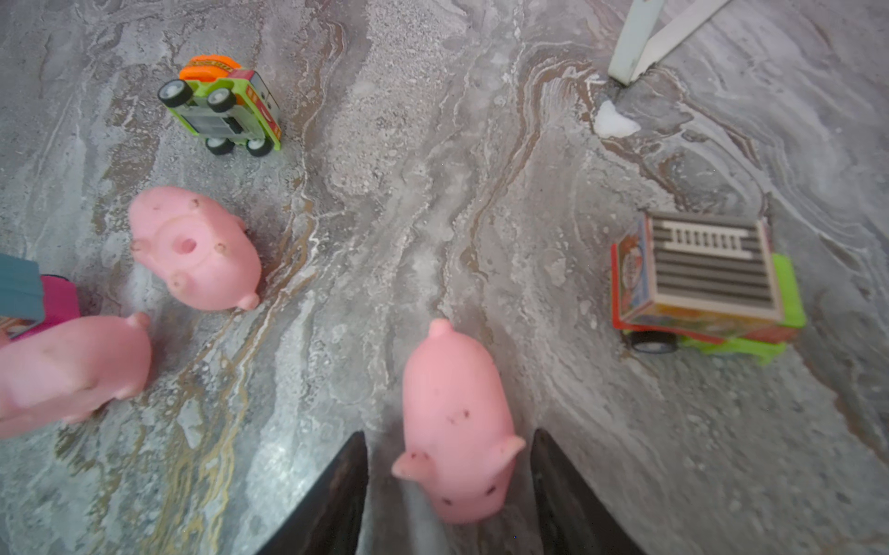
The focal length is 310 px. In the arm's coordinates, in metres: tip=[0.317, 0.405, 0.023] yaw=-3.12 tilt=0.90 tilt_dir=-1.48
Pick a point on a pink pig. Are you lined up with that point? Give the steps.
Pink pig: at (451, 380)
Going straight down, the gripper lands at: (446, 450)
Error right in the picture ≈ 0.002 m
Error up in the picture ≈ 0.016 m
Picture right, in the arm's axes = (cos(yaw), sin(yaw)) = (cos(-3.12), sin(-3.12)) = (-1.000, -0.022)
Picture up, in the arm's axes = (-sin(yaw), cos(yaw)) = (0.022, -1.000)
Move = error right × picture right + error up × picture up = 0.002 × (-1.000, -0.022) + 0.016 × (0.022, -1.000) = (-0.002, -0.016) m
Target = tip + move = (0.317, 0.405) + (-0.002, -0.016) = (0.315, 0.389) m
Distance to move = √((-0.002)² + (-0.016)²) = 0.016 m
Lined up (within 0.02 m)? 0.016 < 0.02, so yes
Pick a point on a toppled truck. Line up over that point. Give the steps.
Toppled truck: at (224, 107)
Going straight down, the gripper lands at: (446, 450)
Error right in the picture ≈ -0.094 m
Error up in the picture ≈ 0.119 m
Picture right, in the arm's axes = (cos(yaw), sin(yaw)) = (cos(-3.12), sin(-3.12)) = (-1.000, -0.022)
Picture up, in the arm's axes = (-sin(yaw), cos(yaw)) = (0.022, -1.000)
Move = error right × picture right + error up × picture up = -0.094 × (-1.000, -0.022) + 0.119 × (0.022, -1.000) = (0.097, -0.117) m
Target = tip + move = (0.317, 0.405) + (0.097, -0.117) = (0.414, 0.288) m
Distance to move = √(0.097² + (-0.117)²) = 0.152 m
Lined up to begin with (within 0.02 m)? 0.152 ≥ 0.02, so no
